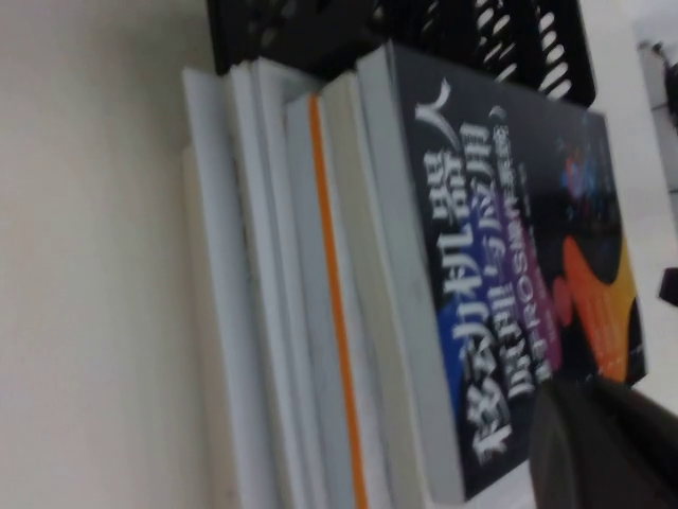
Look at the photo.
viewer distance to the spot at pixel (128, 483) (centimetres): 26.2
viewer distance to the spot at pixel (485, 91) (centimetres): 33.4
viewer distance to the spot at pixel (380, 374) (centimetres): 26.9
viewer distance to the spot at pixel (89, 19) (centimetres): 29.6
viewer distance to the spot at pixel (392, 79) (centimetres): 26.9
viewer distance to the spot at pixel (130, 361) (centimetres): 27.3
